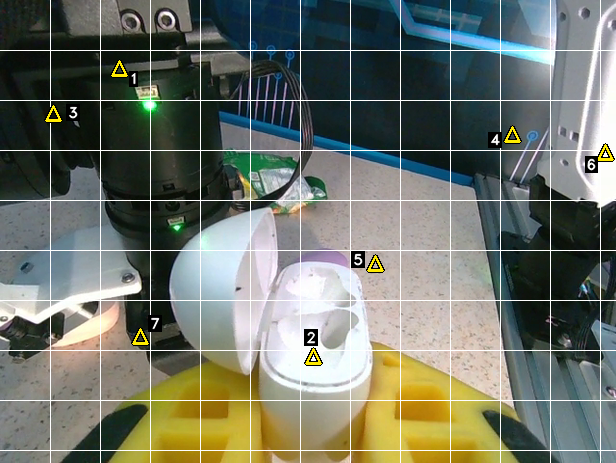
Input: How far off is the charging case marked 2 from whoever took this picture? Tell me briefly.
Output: Roughly 6.3 cm.
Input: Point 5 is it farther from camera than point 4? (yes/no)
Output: no
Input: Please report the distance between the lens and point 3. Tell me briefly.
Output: I'd estimate 13.8 cm.
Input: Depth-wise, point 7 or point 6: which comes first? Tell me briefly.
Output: Should be point 7.
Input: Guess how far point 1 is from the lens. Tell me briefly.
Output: Close to 12.9 cm.
